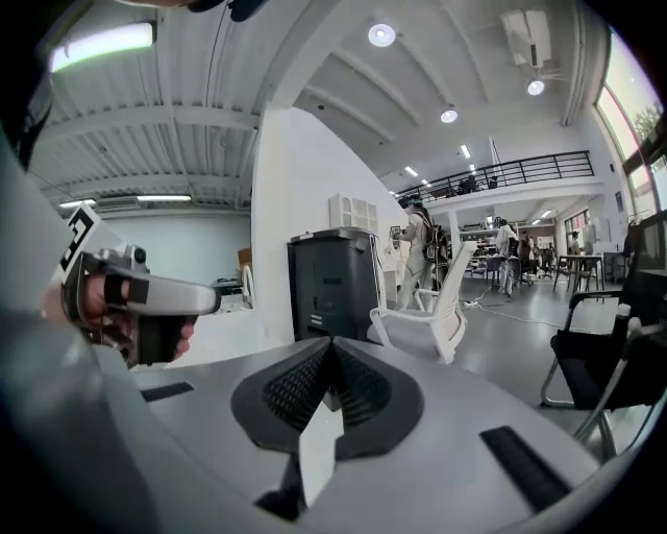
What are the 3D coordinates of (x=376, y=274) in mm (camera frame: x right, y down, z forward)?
(303, 80, 1114)

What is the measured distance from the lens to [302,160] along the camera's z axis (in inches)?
84.44

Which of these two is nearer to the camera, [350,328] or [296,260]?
[350,328]

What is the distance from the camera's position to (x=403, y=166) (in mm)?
5523

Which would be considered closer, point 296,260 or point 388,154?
point 296,260

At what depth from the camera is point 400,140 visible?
15.790 feet

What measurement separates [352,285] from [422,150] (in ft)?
21.92

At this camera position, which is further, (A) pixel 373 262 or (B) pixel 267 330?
(A) pixel 373 262

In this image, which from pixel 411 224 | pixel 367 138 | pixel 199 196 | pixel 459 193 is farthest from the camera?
pixel 367 138

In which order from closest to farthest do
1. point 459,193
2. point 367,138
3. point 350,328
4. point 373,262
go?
1. point 350,328
2. point 373,262
3. point 459,193
4. point 367,138

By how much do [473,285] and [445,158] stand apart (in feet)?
15.85

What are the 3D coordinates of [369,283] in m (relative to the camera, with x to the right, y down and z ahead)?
(0.233, 0.130, 1.040)

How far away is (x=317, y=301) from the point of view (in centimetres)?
102.5

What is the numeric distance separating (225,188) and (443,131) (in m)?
6.78

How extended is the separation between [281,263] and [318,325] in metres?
0.52

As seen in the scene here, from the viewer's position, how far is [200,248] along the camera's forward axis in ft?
10.62

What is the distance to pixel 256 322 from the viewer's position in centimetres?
83.9

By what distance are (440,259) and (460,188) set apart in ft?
15.77

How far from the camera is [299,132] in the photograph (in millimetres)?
2111

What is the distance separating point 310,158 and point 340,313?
2.40 metres

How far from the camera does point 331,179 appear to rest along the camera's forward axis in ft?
8.08

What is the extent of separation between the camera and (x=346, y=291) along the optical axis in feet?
3.03

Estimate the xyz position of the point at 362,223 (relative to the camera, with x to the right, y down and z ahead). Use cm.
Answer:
(45.2, -66.1, 253.9)
